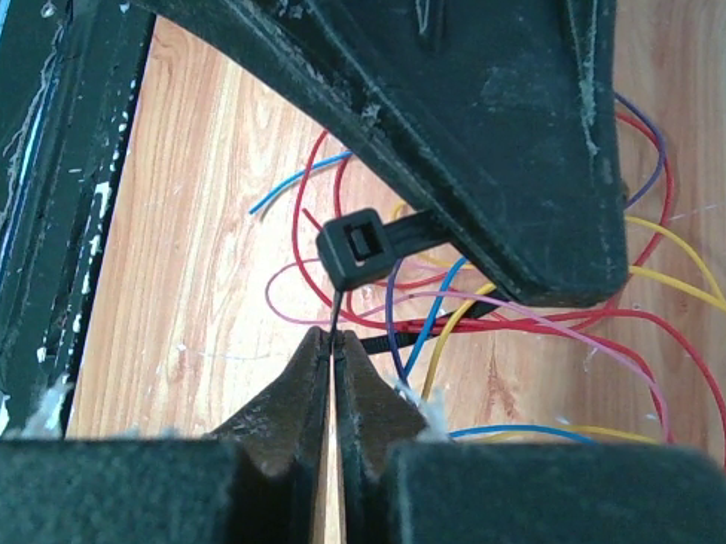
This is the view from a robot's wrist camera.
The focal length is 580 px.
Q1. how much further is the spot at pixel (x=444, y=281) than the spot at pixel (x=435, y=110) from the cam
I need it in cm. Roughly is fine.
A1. around 17 centimeters

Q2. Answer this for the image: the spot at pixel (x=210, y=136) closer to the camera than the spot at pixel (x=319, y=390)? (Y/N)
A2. N

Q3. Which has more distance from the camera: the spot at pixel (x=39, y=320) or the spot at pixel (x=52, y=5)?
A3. the spot at pixel (x=52, y=5)

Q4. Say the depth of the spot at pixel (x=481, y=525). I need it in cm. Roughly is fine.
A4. around 3 centimeters

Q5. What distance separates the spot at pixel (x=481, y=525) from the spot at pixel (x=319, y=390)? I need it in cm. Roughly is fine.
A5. around 7 centimeters

